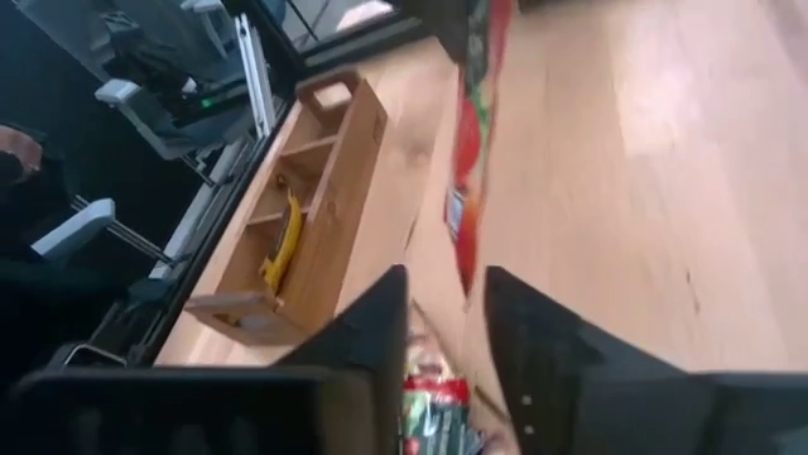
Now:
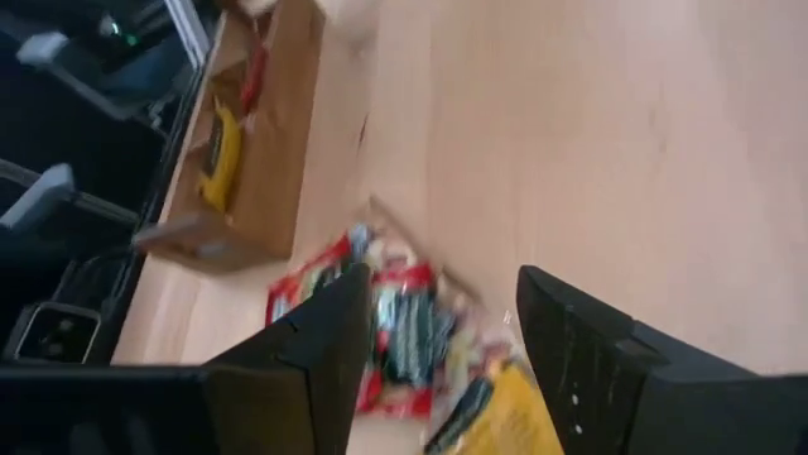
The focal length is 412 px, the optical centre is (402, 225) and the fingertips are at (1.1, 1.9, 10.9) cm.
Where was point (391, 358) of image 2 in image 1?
out of view
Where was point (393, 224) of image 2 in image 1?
[432, 333]
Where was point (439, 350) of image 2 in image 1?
out of view
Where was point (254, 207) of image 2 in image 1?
[303, 294]
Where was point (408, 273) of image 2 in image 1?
[443, 385]
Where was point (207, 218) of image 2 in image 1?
[261, 297]
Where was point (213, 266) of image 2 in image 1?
[250, 337]
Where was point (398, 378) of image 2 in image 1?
out of view
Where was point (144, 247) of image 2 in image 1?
[189, 310]
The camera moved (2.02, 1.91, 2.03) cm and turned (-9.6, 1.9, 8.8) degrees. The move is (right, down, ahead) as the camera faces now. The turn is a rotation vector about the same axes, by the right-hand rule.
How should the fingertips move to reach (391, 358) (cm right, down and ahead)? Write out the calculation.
Same point in image 1: out of view, so can't triangulate
Depth ≈ 18.4 cm
Right of the camera = (x - centre x) · depth / focal length = (391 - 402) · 18.4 / 412 = -0.5 cm
Down from the camera = (y - centre y) · depth / focal length = (358 - 225) · 18.4 / 412 = 5.9 cm
From the fingertips = (right, down, depth) - fingertips = (-0.5, 5.9, 18.4) - (1.1, 1.9, 10.9) = (-1.6, 4.0, 7.5) cm
Would the fingertips close on that exact spot? no
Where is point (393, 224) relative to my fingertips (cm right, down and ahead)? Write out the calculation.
Same point in image 1: (432, 333)
Lens distortion: small
With the camera's turn undone = (432, 333) rotated by (9.6, -1.9, -8.8) degrees = (428, 257)
Parallax in x = 428 - 393 = 35 px
Pixels from centre = 428 - 402 = 26 px
Depth = (focal length · move right - pixels from centre · move ahead) / parallax = (412 · 2.02 - 26 · 2.03) / 35 = (832.24 - 52.78) / 35 = 779.46 / 35 = 22.3 cm
Right of the camera = (x - centre x) · depth / focal length = (393 - 402) · 22.3 / 412 = -0.5 cm
Down from the camera = (y - centre y) · depth / focal length = (224 - 225) · 22.3 / 412 = -0.1 cm
From the fingertips = (right, down, depth) - fingertips = (-0.5, -0.1, 22.3) - (1.1, 1.9, 10.9) = (-1.6, -2.0, 11.4) cm
Would the fingertips close on that exact spot? no
